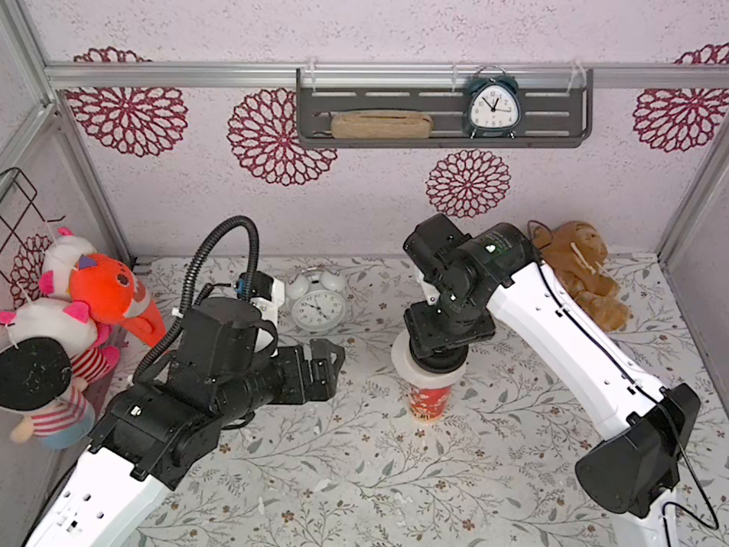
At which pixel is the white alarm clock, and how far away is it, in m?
(319, 296), 1.051 m
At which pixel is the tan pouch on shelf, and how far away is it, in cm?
(347, 125), 90.1 cm
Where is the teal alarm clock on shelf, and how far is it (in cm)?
(493, 106), 91.4 cm
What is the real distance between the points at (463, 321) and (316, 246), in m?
0.633
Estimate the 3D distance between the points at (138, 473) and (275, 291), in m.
0.254
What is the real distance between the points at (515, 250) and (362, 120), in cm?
42.1
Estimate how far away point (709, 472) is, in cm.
93.3
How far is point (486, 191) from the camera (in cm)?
117.1
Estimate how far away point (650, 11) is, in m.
0.892
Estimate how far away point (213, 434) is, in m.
0.503
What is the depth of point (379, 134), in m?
0.910
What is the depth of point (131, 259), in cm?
126.2
